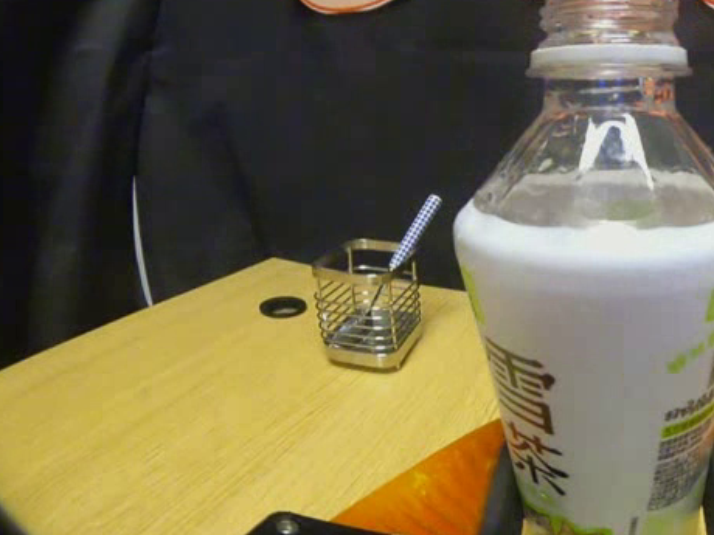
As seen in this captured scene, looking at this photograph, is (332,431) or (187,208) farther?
(187,208)

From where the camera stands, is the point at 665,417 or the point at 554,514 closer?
the point at 665,417

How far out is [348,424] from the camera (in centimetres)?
35.7

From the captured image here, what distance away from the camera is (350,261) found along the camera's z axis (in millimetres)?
496

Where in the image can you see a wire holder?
(367,303)

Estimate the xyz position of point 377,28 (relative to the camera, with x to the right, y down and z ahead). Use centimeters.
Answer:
(0.0, -34.2, 59.7)

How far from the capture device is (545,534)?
113mm

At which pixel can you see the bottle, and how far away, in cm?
[612, 358], 7.2 cm

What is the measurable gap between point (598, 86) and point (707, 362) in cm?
6.0

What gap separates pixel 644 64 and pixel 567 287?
4.6 centimetres

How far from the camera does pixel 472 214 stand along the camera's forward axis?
8.7 centimetres

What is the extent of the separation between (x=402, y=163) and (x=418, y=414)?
1.256 feet

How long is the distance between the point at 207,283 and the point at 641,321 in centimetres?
91.4

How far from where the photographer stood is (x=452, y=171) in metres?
0.596

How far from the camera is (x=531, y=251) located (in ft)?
0.240

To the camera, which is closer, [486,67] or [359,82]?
[486,67]

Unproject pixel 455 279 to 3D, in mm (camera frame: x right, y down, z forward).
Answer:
(124, 18, 637)

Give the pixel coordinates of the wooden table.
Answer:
(149, 436)

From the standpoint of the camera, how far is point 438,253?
2.095ft

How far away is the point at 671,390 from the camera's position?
0.073 meters
